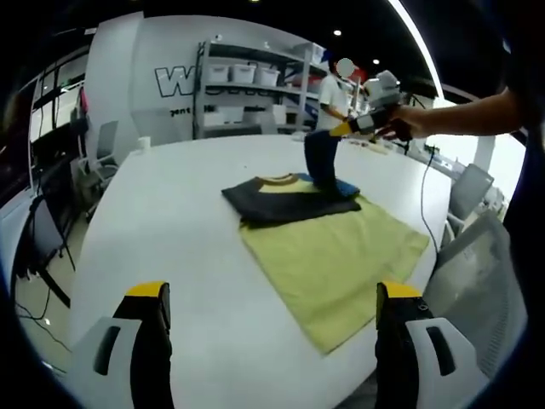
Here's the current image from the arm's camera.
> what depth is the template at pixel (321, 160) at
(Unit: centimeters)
Roughly 40.6 cm from the viewpoint.
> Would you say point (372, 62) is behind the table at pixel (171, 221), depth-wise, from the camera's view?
yes
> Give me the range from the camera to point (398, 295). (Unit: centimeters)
I'd estimate 7.5 cm.
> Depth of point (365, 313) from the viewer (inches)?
That's 7.1 in.
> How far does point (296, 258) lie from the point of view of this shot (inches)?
I'd say 10.4 in.
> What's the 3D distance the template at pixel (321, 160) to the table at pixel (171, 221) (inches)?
roughly 13.8 in
